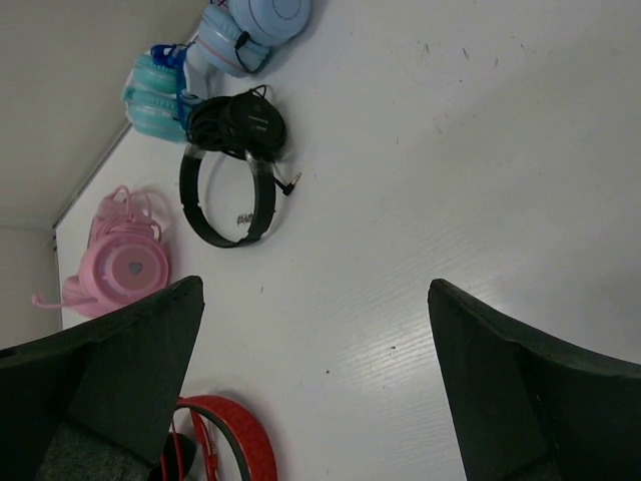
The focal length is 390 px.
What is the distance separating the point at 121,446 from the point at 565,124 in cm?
30.1

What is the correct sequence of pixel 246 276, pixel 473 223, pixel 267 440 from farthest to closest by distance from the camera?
pixel 246 276 > pixel 267 440 > pixel 473 223

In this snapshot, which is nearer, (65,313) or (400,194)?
(400,194)

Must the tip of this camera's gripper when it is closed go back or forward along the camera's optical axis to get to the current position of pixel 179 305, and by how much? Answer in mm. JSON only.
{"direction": "back", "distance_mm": 23}

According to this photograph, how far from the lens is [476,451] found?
0.102 metres

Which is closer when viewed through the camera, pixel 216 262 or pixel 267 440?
pixel 267 440

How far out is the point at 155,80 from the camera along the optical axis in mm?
505

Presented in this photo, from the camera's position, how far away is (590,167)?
0.835 ft

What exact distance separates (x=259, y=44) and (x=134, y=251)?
0.957 feet

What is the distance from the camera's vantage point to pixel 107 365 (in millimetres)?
87

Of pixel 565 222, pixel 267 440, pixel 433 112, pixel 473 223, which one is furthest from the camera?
pixel 267 440

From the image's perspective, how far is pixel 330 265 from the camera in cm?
37.6

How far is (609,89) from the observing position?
0.253m

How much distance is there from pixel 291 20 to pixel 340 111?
11.4cm

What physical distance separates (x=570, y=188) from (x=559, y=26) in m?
0.119

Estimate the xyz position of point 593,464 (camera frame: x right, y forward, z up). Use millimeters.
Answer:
(41, 61, -35)

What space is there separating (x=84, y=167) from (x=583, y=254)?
868 millimetres

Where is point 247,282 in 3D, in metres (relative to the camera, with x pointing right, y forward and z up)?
(-0.092, 0.444, -0.050)

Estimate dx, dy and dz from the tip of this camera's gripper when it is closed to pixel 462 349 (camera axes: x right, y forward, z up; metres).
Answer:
(0.044, -0.037, -0.013)

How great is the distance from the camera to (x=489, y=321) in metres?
0.100

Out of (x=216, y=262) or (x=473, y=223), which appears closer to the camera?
(x=473, y=223)

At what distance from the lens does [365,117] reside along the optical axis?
37.1 cm

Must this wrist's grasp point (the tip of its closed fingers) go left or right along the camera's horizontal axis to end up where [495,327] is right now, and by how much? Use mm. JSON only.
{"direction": "right", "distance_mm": 47}

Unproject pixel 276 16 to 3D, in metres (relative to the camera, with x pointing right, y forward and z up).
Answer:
(-0.053, 0.398, 0.225)

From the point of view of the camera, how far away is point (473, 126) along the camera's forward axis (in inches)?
12.05

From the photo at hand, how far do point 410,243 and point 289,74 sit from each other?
0.248m

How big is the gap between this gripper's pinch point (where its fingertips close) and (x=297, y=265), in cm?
25.3
